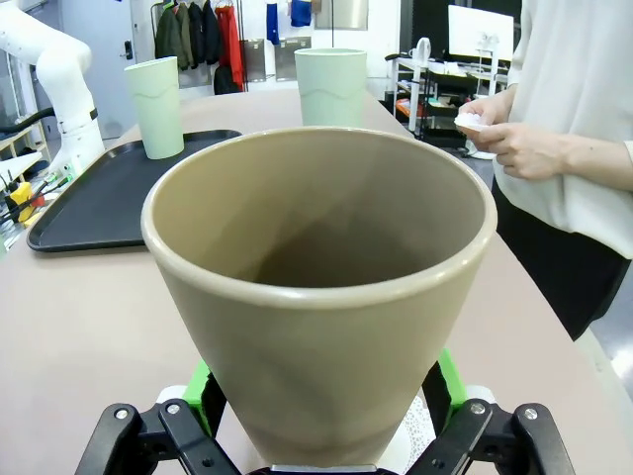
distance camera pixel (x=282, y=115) Depth: 70.7cm.
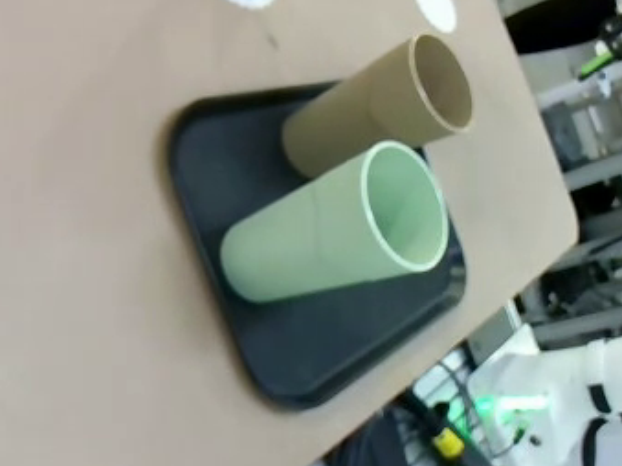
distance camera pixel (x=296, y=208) Depth: 44.5cm.
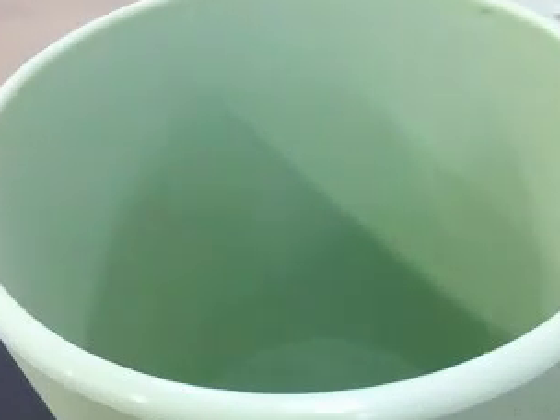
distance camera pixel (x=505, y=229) Depth: 11.0cm.
